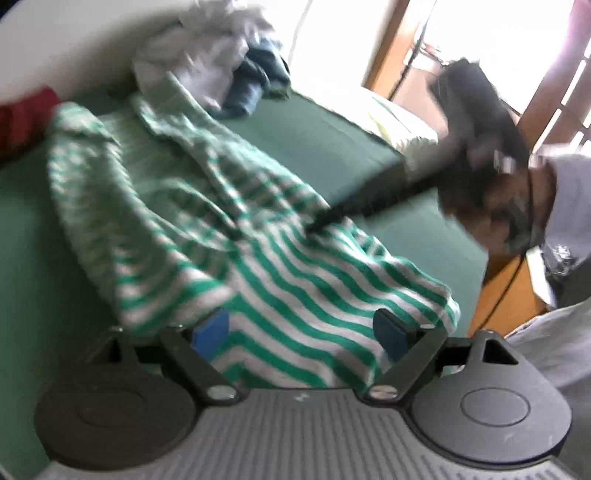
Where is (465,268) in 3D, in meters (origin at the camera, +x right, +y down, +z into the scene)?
(0.171, 0.023, 0.256)

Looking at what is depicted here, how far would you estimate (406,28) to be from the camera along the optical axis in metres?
1.208

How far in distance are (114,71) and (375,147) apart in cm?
51.6

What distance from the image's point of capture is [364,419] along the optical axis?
5.1 centimetres

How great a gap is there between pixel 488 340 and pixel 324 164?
0.851 feet

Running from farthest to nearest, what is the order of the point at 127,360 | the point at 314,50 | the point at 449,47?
the point at 449,47, the point at 314,50, the point at 127,360

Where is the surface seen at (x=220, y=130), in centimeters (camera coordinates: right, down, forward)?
(-8.8, -12.3, 26.4)

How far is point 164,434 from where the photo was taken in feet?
0.136

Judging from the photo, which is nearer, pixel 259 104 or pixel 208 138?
pixel 208 138

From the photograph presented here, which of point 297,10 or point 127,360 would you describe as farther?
point 297,10

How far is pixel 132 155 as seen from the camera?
0.226 m

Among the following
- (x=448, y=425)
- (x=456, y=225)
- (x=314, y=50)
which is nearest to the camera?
(x=448, y=425)

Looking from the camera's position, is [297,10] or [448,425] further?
[297,10]

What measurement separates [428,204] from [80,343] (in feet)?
1.206

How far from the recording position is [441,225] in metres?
0.291

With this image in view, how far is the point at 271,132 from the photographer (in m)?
0.319

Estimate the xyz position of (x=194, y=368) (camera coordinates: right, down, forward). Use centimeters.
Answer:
(-3.1, 3.4, 6.9)

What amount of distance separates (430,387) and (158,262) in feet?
0.500

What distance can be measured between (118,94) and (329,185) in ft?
1.258

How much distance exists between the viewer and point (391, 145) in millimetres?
381

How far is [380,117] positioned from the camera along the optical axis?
0.443 meters

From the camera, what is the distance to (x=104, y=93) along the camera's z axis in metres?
0.320

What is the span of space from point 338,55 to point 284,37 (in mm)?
390
